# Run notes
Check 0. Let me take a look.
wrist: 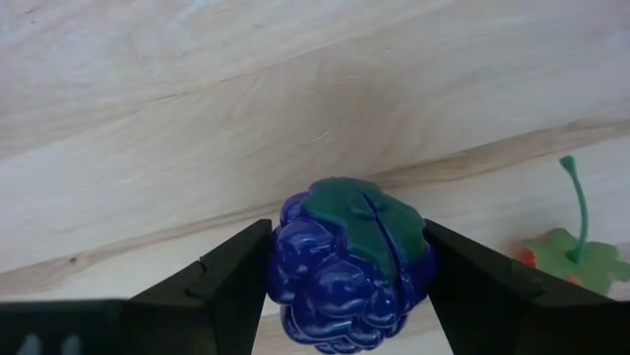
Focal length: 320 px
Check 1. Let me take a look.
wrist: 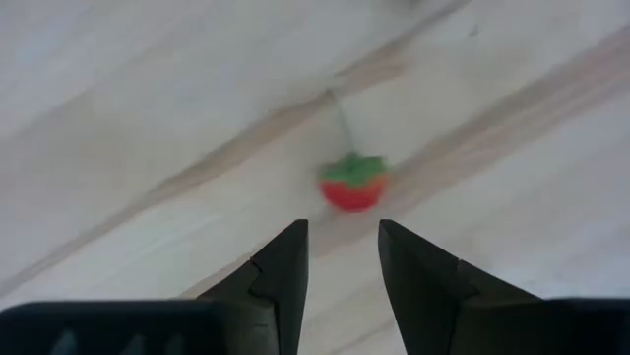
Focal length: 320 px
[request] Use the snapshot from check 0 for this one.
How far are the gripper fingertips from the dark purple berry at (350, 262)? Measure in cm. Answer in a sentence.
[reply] That's about 3 centimetres.
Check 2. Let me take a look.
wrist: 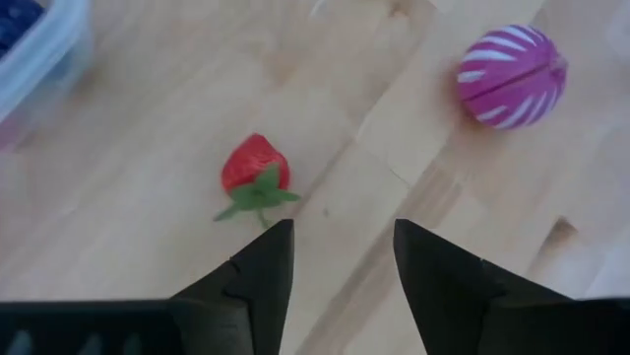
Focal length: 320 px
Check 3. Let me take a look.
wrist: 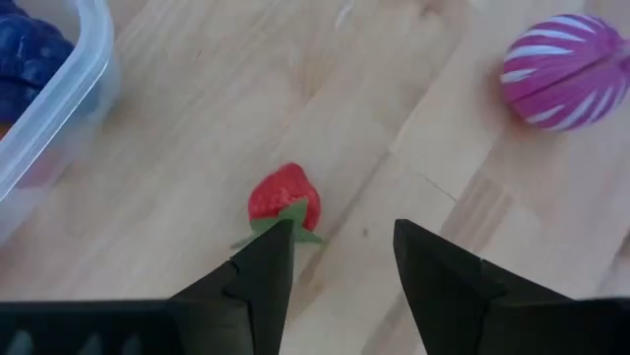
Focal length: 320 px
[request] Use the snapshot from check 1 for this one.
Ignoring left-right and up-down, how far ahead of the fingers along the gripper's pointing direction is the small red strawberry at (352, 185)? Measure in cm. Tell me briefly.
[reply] About 3 centimetres, forward only.
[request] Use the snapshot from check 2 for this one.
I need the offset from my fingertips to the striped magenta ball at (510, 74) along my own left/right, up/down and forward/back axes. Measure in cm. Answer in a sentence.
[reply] Move 9 centimetres to the right, 5 centimetres up and 7 centimetres forward.
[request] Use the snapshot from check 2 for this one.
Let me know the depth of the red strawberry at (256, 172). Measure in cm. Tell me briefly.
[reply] Roughly 14 centimetres from the viewpoint.
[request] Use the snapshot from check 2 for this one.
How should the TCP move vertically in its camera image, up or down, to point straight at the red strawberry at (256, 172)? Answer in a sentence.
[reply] Head up to aim at the red strawberry at (256, 172).
